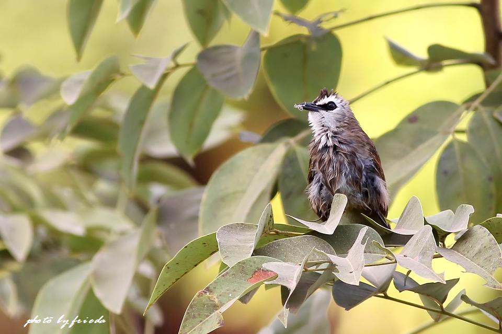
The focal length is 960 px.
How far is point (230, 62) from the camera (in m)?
0.90
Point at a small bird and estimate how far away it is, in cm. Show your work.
Location: (342, 160)
Endpoints: (319, 93), (383, 225)
Span in the image = sqrt((383 - 319)^2 + (225 - 93)^2) = 147 px
True span: about 13.7 cm
Distance = focal length * true span / span in the image = 960 * 13.7 / 147 = 89.5 cm
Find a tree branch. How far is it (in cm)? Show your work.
Location: (407, 75)
Endpoints: (349, 100), (476, 64)
Span in the image = sqrt((476 - 349)^2 + (100 - 64)^2) = 132 px
True span: about 13.1 cm
Distance = focal length * true span / span in the image = 960 * 13.1 / 132 = 95.3 cm
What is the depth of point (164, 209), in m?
1.00
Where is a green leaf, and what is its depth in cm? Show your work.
Location: (135, 130)
Endpoints: (125, 184), (164, 74)
Span in the image = sqrt((164 - 125)^2 + (184 - 74)^2) = 117 px
True span: about 11.8 cm
Distance = focal length * true span / span in the image = 960 * 11.8 / 117 = 96.8 cm
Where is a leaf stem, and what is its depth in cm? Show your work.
Location: (403, 10)
Endpoints: (327, 28), (477, 3)
Span in the image = sqrt((477 - 327)^2 + (28 - 3)^2) = 152 px
True span: about 15.1 cm
Distance = focal length * true span / span in the image = 960 * 15.1 / 152 = 95.4 cm
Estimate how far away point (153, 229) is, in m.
0.97
